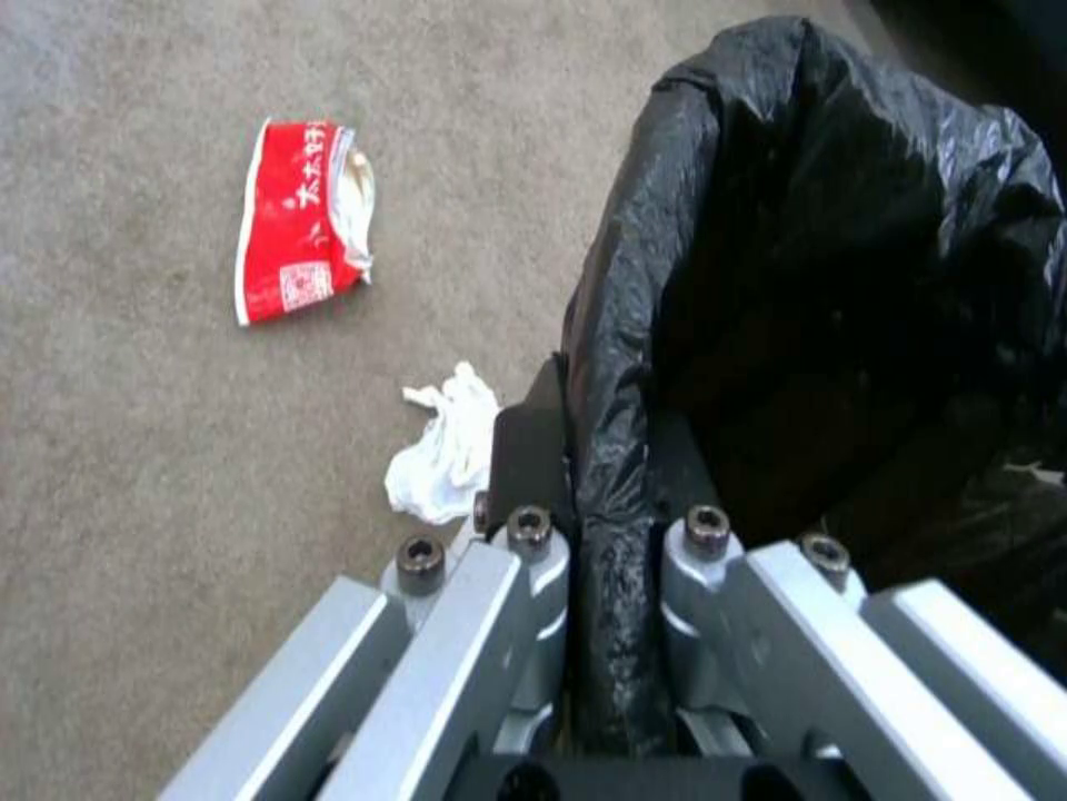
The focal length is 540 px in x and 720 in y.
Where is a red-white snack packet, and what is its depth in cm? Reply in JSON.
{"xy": [309, 190], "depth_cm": 43.8}
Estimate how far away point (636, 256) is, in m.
0.109
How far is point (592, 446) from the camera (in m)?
0.098
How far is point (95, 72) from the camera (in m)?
0.439
